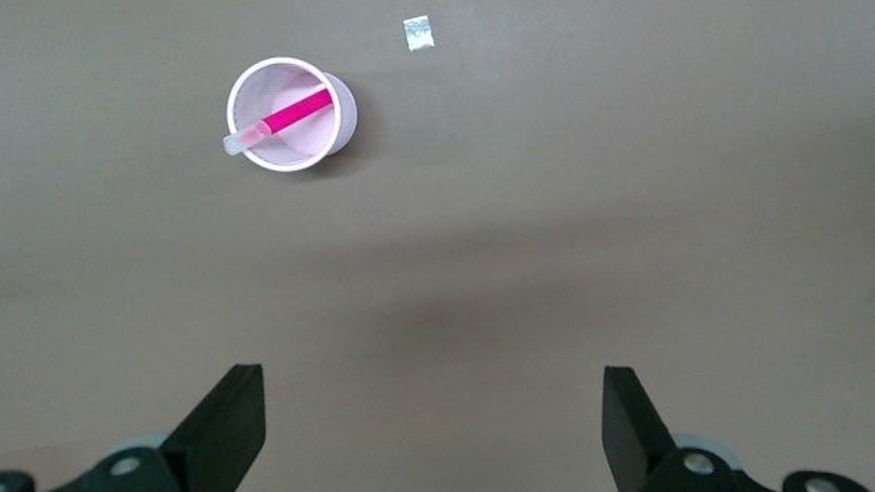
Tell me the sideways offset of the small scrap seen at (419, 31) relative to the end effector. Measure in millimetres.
left by 40 mm
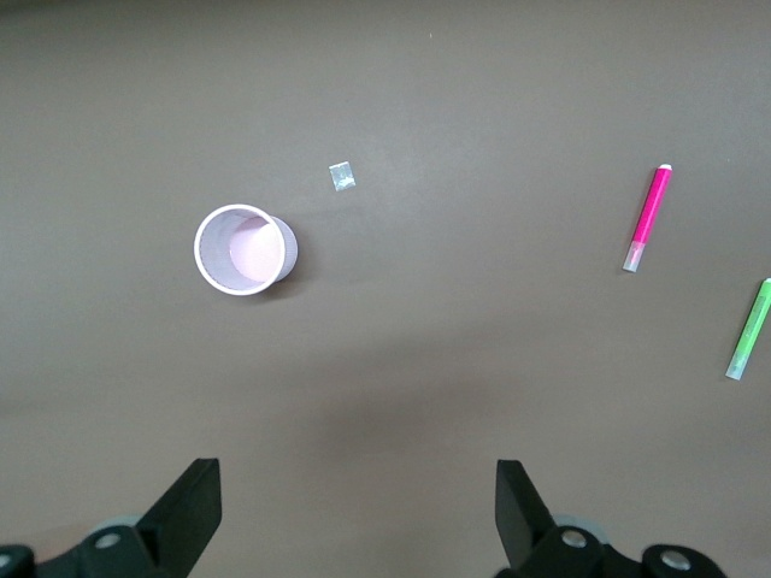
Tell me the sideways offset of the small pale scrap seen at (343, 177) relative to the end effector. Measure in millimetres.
left by 43 mm
